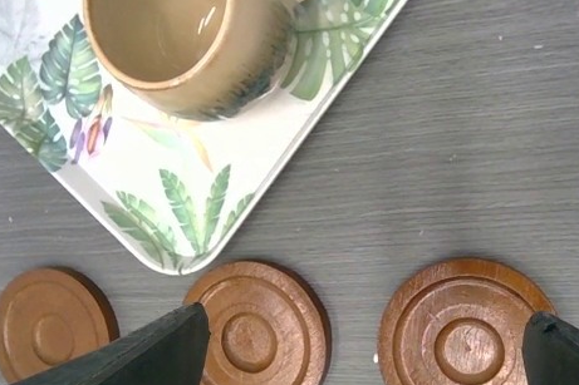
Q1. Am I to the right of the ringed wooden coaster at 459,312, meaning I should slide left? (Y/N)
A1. N.

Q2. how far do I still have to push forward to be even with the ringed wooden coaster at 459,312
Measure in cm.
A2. Approximately 9.7 cm.

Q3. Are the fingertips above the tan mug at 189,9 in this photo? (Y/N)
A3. N.

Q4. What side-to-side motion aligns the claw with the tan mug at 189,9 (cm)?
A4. 10.5 cm left or so.

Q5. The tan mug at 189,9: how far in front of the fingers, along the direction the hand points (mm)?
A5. Close to 237 mm.

